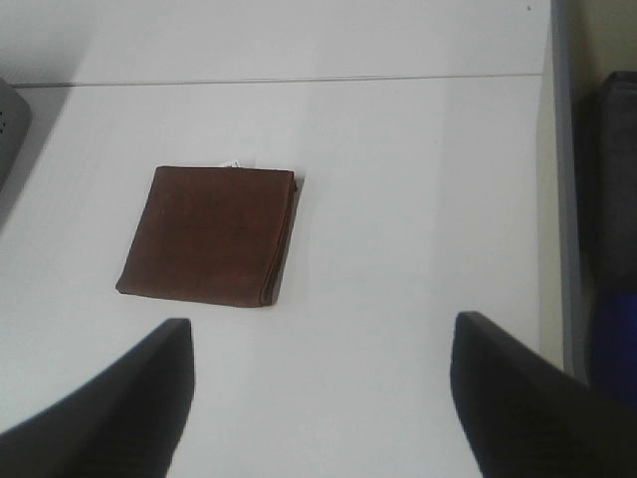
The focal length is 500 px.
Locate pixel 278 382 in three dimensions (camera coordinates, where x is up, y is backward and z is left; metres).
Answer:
(-0.141, -0.438, 0.036)

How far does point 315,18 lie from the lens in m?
0.61

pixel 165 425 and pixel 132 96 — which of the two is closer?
pixel 165 425

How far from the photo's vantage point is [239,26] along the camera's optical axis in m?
0.64

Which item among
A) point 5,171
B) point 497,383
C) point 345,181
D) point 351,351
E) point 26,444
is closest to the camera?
point 26,444

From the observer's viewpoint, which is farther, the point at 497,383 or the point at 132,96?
the point at 132,96

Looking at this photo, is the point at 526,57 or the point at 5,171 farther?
the point at 5,171

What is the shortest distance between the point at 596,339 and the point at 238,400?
297 millimetres

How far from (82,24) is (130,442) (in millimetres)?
761

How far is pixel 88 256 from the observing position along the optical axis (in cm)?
54.4

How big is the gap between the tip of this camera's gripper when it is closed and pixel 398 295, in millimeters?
335

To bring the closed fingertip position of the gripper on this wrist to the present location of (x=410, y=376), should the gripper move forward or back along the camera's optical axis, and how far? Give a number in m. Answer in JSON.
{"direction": "forward", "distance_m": 0.294}

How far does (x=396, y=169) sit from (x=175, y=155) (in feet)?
0.83

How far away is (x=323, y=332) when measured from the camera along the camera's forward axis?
0.45 m

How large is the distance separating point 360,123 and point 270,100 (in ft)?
0.38

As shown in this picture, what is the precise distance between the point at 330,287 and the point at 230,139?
0.21 meters

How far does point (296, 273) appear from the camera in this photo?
1.571 feet

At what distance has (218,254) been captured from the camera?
0.49m

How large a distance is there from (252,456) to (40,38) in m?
0.64

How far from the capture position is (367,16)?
59.4 cm

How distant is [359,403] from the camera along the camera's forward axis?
415 mm

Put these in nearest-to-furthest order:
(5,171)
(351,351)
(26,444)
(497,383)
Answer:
(26,444)
(497,383)
(351,351)
(5,171)

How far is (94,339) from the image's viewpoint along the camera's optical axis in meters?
0.50

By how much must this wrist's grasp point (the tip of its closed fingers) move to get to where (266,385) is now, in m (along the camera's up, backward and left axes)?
(-0.113, -0.319, 0.046)

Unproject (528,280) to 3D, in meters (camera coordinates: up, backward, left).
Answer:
(-0.050, -0.425, -0.177)

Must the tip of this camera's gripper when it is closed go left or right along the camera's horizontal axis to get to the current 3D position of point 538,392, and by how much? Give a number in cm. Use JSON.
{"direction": "right", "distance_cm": 3.6}

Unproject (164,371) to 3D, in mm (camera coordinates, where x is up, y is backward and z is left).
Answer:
(-29, -98, 30)
